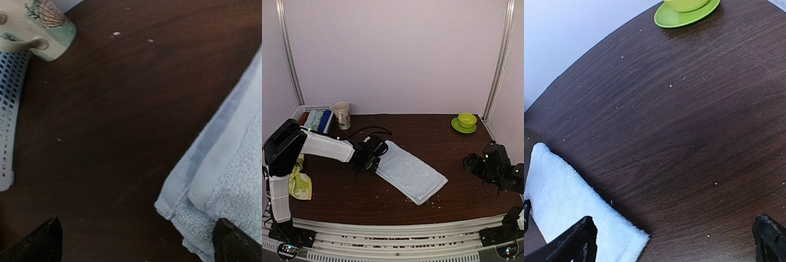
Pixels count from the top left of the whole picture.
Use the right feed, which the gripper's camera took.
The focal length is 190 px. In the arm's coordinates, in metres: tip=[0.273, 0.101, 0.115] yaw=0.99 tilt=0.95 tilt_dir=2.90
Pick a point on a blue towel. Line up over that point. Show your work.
Blue towel: pixel (571, 216)
Spot straight below the gripper: (717, 219)
Gap right in the image ~ -0.237 m
Gap up in the image ~ -0.006 m
Image right, in the arm's axes = (cos(yaw), sin(yaw)) = (cos(0.99), sin(0.99)) = (0.549, 0.836)
Image up, in the arm's axes = (-sin(yaw), cos(yaw)) = (-0.836, 0.549)
Move = gap right * image right + gap up * image up = -0.237 * (0.549, 0.836) + (-0.006) * (-0.836, 0.549) = (-0.125, -0.201) m
New position = tip + move = (0.273, 0.101) + (-0.125, -0.201) = (0.148, -0.100) m
Length of the move = sqrt((-0.125)**2 + (-0.201)**2) = 0.237 m
Already lined up (within 0.02 m)? 0.237 >= 0.02, so no
